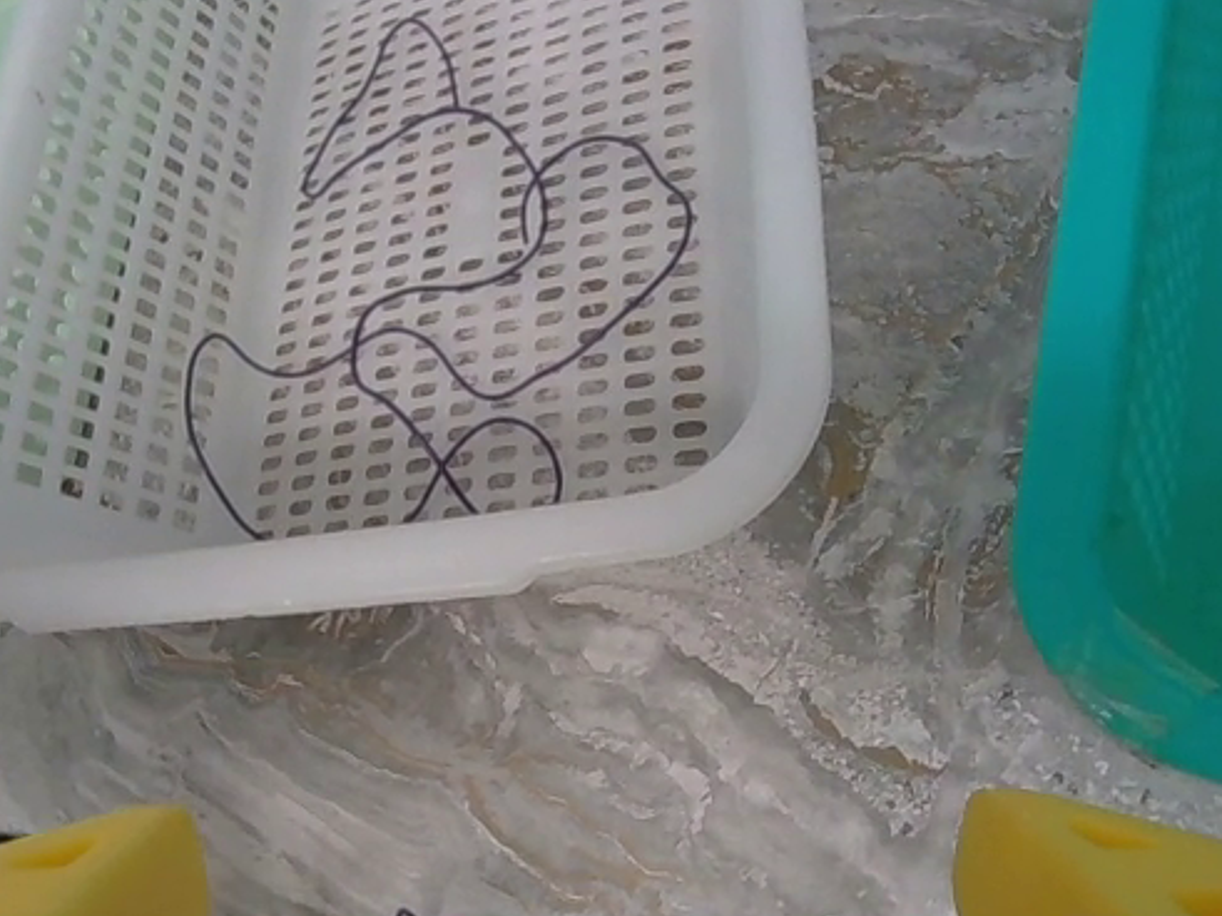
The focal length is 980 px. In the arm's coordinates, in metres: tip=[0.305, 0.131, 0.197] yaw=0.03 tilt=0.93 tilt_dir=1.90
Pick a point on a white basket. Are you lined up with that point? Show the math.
White basket: pixel (207, 21)
Going straight down, the gripper lands at: (845, 883)
Error right in the picture ≈ -0.200 m
Error up in the picture ≈ 0.328 m
Picture right, in the arm's axes = (cos(yaw), sin(yaw)) = (cos(0.03), sin(0.03)) = (1.000, 0.030)
Picture up, in the arm's axes = (-sin(yaw), cos(yaw)) = (-0.030, 1.000)
Move = error right · picture right + error up · picture up = -0.200 · (1.000, 0.030) + 0.328 · (-0.030, 1.000) = (-0.210, 0.322) m
Goal = tip + move = (0.305, 0.131) + (-0.210, 0.322) = (0.095, 0.453) m
Distance to move = √((-0.210)² + 0.322²) = 0.384 m
Lined up (within 0.02 m)? 0.384 ≥ 0.02, so no
